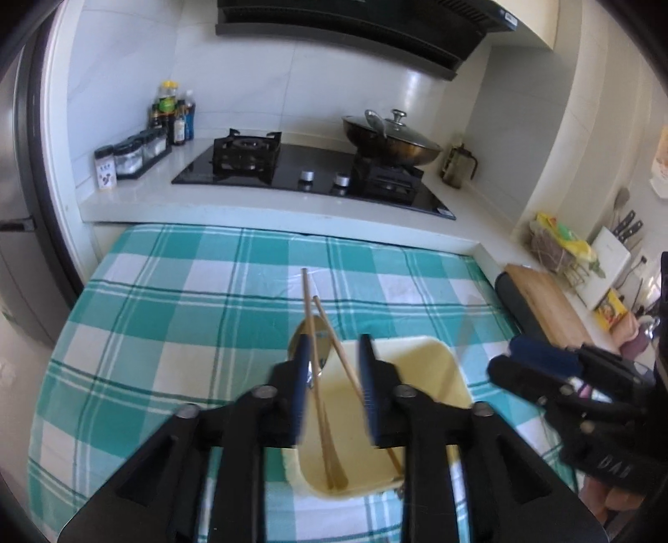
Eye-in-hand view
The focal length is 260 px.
What's the distance between point (x=190, y=417) and point (x=257, y=79) in inches?
40.9 inches
How far does point (x=407, y=298) lie from the point of view of this shot in inches?
18.3 inches
Who's farther from the camera here, point (x=190, y=417) or point (x=218, y=100)?
point (x=218, y=100)
depth from camera for point (x=166, y=191)
[inches]
18.7 inches
Point (x=428, y=237) is how far from point (x=407, y=298) in inches?
7.6 inches
From where this photo was taken, how far away is point (x=428, y=237) in inches?
22.6 inches
Tell me the distance from the viewpoint to point (x=257, y=79). [inches]
28.5 inches
In this photo, does point (x=512, y=173) lie less than 10 inches from the point the shot was taken from?
nope
